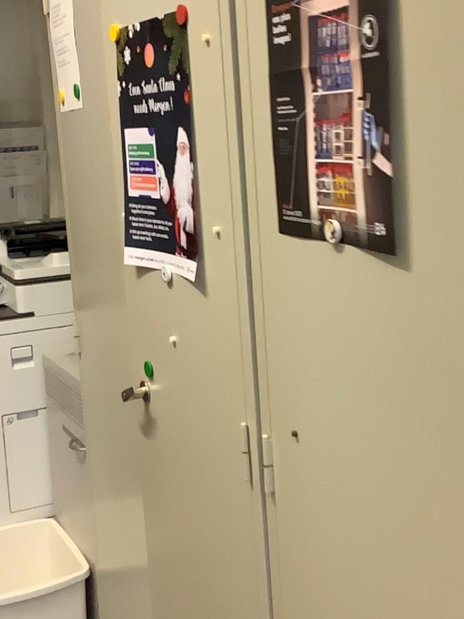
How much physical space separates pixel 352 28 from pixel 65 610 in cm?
189

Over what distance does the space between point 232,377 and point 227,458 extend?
15 cm

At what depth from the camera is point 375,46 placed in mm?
1000

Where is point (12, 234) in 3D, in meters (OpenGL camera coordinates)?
(-0.66, 0.23, -2.87)

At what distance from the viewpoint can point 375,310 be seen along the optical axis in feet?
3.51

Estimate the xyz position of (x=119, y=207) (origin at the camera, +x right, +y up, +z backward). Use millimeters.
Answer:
(-209, 190, -1771)

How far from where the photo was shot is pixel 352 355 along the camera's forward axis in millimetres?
1131

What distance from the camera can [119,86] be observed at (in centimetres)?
168

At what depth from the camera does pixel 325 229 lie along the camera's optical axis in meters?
1.13

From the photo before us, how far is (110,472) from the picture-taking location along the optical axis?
81.6 inches

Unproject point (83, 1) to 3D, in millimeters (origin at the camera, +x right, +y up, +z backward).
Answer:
(-301, 625, -1906)

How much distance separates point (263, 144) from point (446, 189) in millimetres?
380

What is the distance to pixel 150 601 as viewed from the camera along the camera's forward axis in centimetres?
198

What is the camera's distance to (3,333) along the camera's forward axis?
273 cm

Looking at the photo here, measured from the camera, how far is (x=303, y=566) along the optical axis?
52.4 inches
